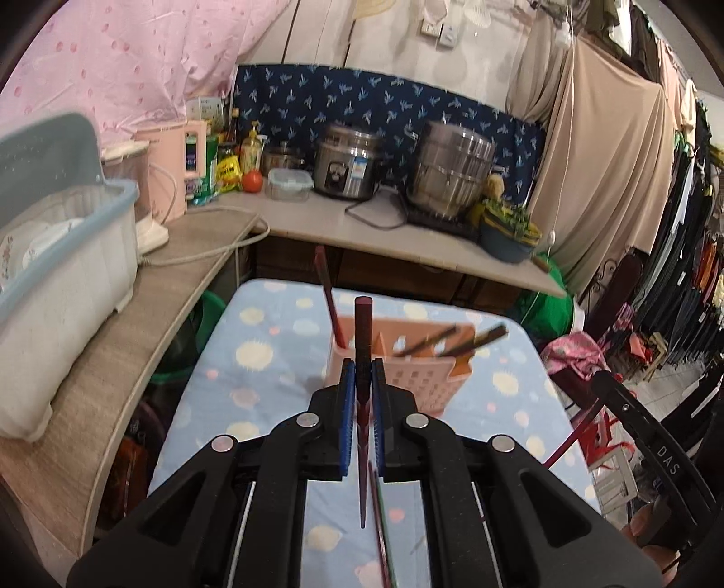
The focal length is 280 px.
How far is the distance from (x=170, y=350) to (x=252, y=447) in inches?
24.23

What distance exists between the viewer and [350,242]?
0.716 m

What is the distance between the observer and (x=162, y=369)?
1.586 ft

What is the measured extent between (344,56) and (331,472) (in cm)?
139.2

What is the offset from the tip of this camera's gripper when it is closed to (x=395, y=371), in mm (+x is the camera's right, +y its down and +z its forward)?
(36, 49, 159)

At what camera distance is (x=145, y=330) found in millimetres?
309

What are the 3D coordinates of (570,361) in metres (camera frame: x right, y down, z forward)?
(0.898, 0.295, 0.932)

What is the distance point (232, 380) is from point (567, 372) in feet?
4.015

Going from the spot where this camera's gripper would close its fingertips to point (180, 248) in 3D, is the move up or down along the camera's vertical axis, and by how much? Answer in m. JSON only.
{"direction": "up", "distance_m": 0.126}

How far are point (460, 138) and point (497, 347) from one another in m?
0.637

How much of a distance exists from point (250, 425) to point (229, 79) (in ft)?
4.166

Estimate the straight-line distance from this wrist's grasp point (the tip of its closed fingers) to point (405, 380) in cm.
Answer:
19.1

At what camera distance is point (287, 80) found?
2.924 feet

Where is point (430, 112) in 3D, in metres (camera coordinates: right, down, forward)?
(0.286, -0.769, 0.977)

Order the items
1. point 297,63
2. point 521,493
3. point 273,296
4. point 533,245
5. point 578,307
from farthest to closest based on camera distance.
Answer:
point 578,307
point 297,63
point 533,245
point 273,296
point 521,493

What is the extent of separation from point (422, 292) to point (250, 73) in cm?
117.8

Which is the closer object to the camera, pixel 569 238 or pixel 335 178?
pixel 335 178

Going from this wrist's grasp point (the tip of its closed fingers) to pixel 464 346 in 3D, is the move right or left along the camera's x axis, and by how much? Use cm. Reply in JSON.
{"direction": "right", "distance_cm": 11.0}

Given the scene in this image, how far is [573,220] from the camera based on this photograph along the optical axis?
1066 mm

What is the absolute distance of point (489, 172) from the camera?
82.5 cm

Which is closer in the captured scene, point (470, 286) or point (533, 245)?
point (533, 245)

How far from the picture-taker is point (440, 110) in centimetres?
96.8

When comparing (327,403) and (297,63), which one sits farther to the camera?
(297,63)

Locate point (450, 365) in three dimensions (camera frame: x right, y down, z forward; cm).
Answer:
(10.0, 8.1, 29.6)

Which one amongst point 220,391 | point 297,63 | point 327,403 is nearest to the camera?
point 327,403

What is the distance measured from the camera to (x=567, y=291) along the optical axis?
1.211 meters

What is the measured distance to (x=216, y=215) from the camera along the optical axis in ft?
2.049
